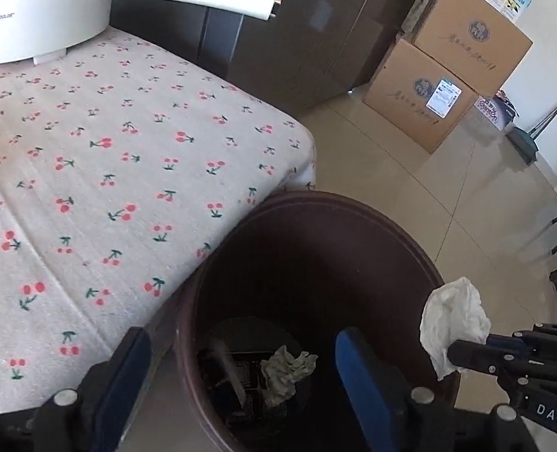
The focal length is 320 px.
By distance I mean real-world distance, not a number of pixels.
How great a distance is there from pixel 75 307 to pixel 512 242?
134.4cm

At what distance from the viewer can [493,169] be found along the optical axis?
131.7cm

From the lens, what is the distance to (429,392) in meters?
0.075

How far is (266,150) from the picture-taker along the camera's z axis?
0.862 ft

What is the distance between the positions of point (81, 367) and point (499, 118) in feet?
8.105

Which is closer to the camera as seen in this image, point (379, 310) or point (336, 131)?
point (379, 310)

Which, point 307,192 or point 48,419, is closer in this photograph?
point 48,419

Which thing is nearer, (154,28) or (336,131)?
(154,28)

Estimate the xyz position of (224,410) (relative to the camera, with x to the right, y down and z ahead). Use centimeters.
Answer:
(-7.1, 25.6, 38.8)

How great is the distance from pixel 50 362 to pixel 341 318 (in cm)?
35.8

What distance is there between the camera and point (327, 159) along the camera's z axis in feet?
2.613

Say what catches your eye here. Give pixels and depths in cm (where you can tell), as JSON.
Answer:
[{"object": "white electric pot", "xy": [33, 2]}, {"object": "cherry-print tablecloth", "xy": [90, 143], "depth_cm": 20.9}, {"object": "smaller greyish wad", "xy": [288, 372], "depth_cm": 42.1}]

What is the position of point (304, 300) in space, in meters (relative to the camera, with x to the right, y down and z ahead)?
(0.037, 0.102, 0.432)

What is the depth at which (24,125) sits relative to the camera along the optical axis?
199 millimetres

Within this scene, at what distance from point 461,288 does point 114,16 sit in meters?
0.726

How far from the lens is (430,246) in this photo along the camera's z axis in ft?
2.539

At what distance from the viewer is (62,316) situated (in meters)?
0.131

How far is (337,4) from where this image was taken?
0.531m
